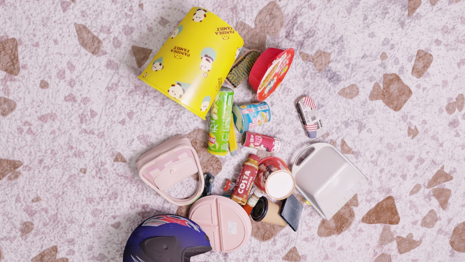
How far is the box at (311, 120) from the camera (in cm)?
118.0
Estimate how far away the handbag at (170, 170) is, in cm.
111.2
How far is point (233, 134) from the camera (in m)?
1.14
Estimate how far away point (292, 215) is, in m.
1.20
